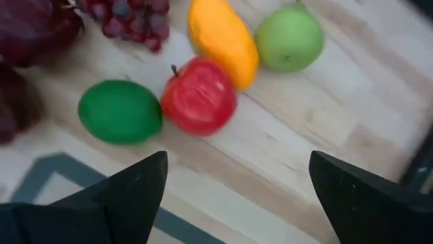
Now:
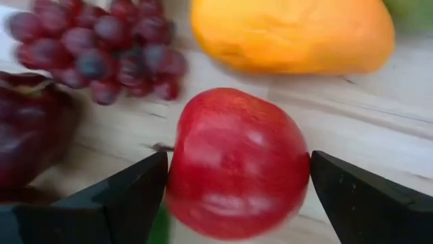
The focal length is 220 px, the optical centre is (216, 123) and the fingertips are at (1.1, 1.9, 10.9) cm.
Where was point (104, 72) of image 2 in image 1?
[125, 17]
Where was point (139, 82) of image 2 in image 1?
[141, 32]
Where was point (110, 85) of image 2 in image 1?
[124, 26]
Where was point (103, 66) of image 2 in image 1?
[128, 13]
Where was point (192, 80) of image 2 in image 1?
[168, 46]
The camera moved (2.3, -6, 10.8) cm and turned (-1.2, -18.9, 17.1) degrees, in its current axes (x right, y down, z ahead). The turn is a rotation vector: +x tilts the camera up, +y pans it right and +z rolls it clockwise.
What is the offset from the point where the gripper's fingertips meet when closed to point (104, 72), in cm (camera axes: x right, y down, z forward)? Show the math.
In image 1: (125, 17)
Lens distortion: small
Corrected for the turn = (125, 17) rotated by (1.2, 18.9, -17.1) degrees = (176, 40)
Disparity in x = 176 − 104 = 72 px
Pixels from centre = 176 − 216 = -40 px
Depth = (focal length × move right − pixels from centre × move ahead) ÷ disparity = (220 × 2.3 − (-40) × 10.8) ÷ 72 = (506 − (-432)) ÷ 72 = 938 ÷ 72 = 13.0 cm
Right of the camera = (x − centre x) × depth ÷ focal length = (104 − 216) × 13.0 ÷ 220 = -6.6 cm
Down from the camera = (y − centre y) × depth ÷ focal length = (72 − 123) × 13.0 ÷ 220 = -3.0 cm
From the fingertips = (right, down, depth) − fingertips = (-6.6, -3.0, 13.0) − (1.1, 1.9, 10.9) = (-7.7, -4.9, 2.1) cm
Is that point where the fingertips would close? no
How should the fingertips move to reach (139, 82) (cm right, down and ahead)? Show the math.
In image 1: (141, 32)
Lens distortion: small
Corrected for the turn = (141, 32) rotated by (1.2, 18.9, -17.1) degrees = (193, 47)
Disparity in x = 193 − 139 = 54 px
Pixels from centre = 193 − 216 = -23 px
Depth = (focal length × move right − pixels from centre × move ahead) ÷ disparity = (220 × 2.3 − (-23) × 10.8) ÷ 54 = (506 − (-248.4)) ÷ 54 = 754.4 ÷ 54 = 14.0 cm
Right of the camera = (x − centre x) × depth ÷ focal length = (139 − 216) × 14.0 ÷ 220 = -4.9 cm
Down from the camera = (y − centre y) × depth ÷ focal length = (82 − 123) × 14.0 ÷ 220 = -2.6 cm
From the fingertips = (right, down, depth) − fingertips = (-4.9, -2.6, 14.0) − (1.1, 1.9, 10.9) = (-6.0, -4.5, 3.1) cm
Is that point where the fingertips would close? no
